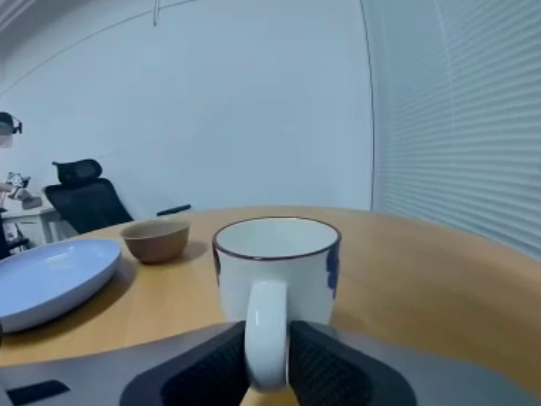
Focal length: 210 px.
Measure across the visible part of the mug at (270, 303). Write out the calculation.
True size ≈ 6.2 cm
Edges: (222, 303), (332, 303)
Size in the image = 332 - 222 = 110 px
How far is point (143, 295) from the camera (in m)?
0.214
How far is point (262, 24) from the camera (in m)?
1.148
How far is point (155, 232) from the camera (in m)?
0.351
